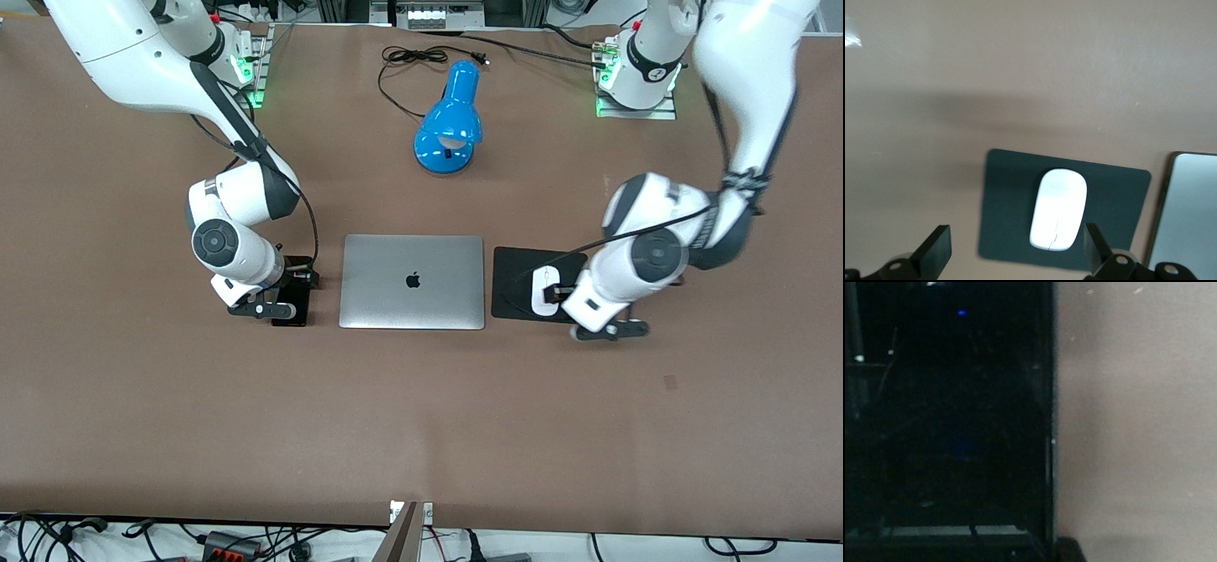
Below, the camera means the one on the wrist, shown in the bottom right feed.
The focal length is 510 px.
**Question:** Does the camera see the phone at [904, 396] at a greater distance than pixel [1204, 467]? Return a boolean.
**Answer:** false

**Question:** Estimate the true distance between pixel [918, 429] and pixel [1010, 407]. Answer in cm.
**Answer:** 2 cm

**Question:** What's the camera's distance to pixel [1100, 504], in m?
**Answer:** 0.15 m

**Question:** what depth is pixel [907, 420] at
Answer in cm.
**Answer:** 12 cm

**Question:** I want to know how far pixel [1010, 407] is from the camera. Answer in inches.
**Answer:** 5 in

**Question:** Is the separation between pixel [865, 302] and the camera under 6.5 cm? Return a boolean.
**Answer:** false

